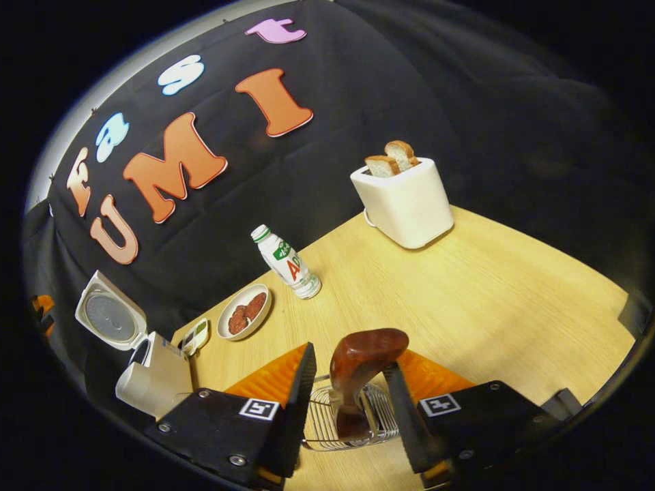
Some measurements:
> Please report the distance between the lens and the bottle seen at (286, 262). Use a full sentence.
Measured from the camera, the bottle seen at (286, 262) is 42.8 centimetres away.
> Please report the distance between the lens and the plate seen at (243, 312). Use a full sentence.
Measured from the camera, the plate seen at (243, 312) is 54.7 centimetres away.
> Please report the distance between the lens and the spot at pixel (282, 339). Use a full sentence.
Measured from the camera, the spot at pixel (282, 339) is 39.7 centimetres away.
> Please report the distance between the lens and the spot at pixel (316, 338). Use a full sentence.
Measured from the camera, the spot at pixel (316, 338) is 35.2 centimetres away.
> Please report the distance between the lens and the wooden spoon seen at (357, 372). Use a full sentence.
Measured from the camera, the wooden spoon seen at (357, 372) is 9.9 centimetres away.
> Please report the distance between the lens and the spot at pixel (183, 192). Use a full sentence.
Measured from the camera, the spot at pixel (183, 192) is 62.7 centimetres away.
